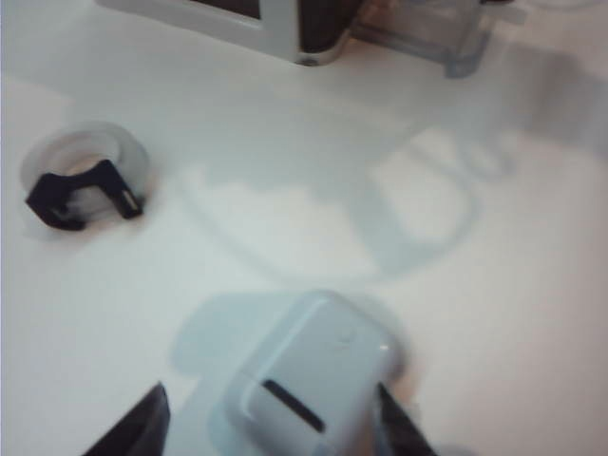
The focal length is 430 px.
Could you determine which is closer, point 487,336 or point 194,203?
point 487,336

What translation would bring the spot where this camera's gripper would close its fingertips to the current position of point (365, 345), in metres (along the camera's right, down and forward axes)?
(0.026, -0.001, 0.044)

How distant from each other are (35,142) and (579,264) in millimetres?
255

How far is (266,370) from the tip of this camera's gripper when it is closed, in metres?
0.039

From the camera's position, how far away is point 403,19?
0.269 meters

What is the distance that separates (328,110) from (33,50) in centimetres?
17.6

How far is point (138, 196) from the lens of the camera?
7.61 inches

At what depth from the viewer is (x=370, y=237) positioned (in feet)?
0.606

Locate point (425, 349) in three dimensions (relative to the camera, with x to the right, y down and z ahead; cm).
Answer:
(4.2, 4.4, 15.9)

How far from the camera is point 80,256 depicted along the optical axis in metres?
0.179

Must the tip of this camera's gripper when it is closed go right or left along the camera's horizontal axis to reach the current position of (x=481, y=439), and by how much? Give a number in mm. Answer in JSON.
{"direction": "right", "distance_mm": 65}

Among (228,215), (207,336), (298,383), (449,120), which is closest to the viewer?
(298,383)

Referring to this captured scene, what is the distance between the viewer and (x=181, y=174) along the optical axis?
202 mm

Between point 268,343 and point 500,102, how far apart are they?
0.180 metres

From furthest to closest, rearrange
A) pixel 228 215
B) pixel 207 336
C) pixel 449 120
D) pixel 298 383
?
1. pixel 449 120
2. pixel 228 215
3. pixel 207 336
4. pixel 298 383

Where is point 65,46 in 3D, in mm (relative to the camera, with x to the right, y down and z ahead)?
(-144, -107, 252)

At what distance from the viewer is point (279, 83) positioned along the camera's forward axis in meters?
0.237

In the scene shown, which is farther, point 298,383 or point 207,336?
point 207,336

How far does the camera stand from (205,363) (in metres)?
0.156

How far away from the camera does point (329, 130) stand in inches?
8.60

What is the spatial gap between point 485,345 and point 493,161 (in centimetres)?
9.3

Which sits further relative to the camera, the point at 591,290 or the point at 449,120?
the point at 449,120

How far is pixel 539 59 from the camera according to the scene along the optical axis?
0.249m

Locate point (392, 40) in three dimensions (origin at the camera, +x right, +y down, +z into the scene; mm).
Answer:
(48, -112, 257)

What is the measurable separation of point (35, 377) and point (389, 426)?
133mm

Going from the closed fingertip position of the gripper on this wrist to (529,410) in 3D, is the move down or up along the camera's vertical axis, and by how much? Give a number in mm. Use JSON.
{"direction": "down", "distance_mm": 24}
